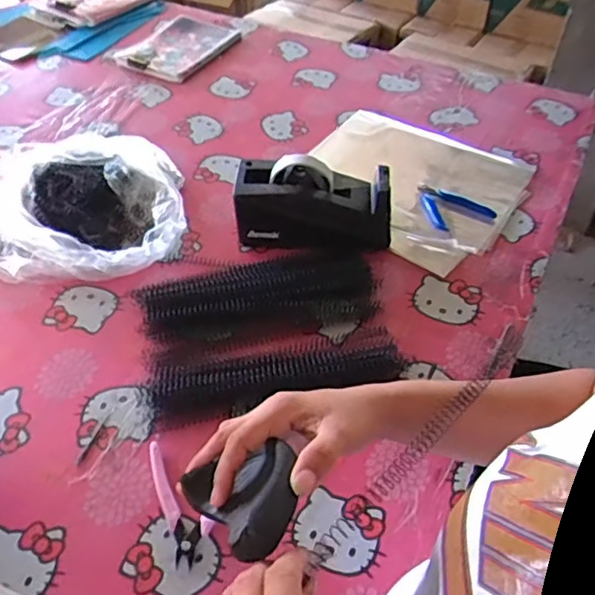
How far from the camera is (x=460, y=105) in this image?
102.9cm

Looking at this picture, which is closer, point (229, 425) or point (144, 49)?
point (229, 425)

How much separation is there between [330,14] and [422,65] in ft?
4.263

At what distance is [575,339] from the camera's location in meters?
1.707

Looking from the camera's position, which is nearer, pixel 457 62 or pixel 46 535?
pixel 46 535

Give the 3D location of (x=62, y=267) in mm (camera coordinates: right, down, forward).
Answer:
(-294, -38, 737)

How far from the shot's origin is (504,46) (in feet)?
6.538

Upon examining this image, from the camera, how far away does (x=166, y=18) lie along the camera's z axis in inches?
49.76

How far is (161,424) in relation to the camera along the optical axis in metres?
0.616

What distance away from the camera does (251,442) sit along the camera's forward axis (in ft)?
1.261

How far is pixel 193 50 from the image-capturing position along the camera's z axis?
1165mm

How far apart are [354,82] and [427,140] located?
221mm

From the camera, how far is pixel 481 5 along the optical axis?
2.076 metres

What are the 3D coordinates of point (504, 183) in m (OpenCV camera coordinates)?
(0.305, -0.168, 0.867)

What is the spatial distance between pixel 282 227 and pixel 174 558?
1.357ft

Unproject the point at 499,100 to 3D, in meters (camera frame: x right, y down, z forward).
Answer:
(0.354, -0.346, 1.031)

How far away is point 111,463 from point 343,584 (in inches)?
10.00

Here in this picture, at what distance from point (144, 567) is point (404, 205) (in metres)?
0.568

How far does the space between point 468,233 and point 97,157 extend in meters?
0.542

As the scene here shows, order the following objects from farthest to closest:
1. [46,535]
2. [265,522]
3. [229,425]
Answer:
[46,535], [229,425], [265,522]

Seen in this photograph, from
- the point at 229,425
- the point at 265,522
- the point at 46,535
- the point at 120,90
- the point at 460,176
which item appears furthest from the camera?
the point at 120,90

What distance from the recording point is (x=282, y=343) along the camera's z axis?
674 mm

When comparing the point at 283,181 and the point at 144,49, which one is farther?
the point at 144,49
